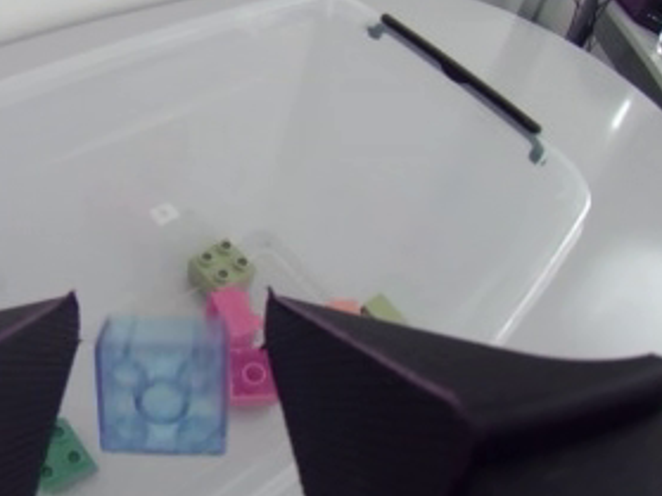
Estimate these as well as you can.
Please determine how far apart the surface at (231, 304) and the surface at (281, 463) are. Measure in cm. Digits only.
10.0
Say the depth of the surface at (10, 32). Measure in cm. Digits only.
43.7
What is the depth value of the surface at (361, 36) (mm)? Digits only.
284
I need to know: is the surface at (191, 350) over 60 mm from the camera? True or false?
true
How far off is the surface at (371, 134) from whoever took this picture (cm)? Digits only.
31.0
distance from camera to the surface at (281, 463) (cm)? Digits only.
29.9
